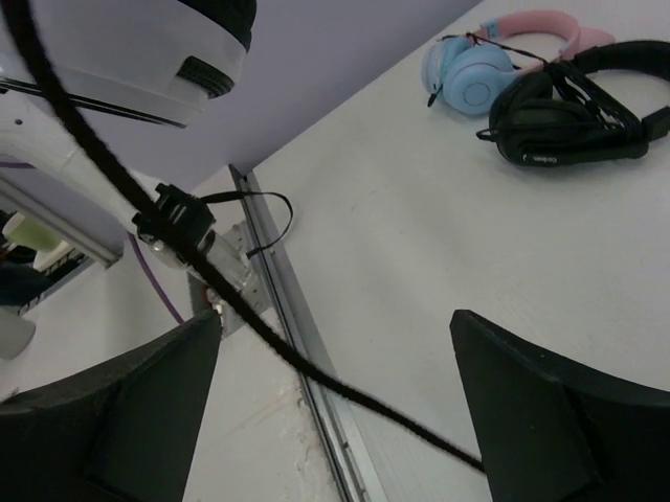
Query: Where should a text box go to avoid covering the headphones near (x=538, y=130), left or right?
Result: left
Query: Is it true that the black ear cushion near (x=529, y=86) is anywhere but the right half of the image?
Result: no
